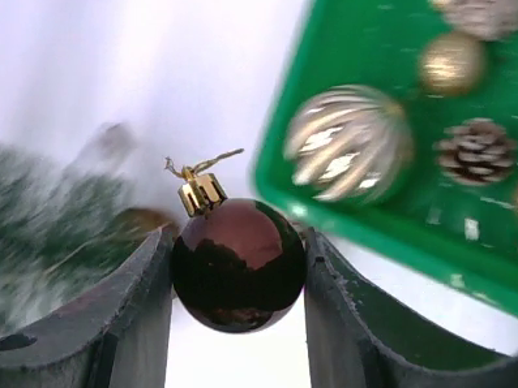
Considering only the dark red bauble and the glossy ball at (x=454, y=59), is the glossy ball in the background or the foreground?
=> The background
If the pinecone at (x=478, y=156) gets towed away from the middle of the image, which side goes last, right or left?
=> Left
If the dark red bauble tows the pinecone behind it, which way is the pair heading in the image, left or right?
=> Left
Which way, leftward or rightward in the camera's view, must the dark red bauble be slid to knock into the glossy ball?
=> Rightward
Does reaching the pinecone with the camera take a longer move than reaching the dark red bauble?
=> Yes
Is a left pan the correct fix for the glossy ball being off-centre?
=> No
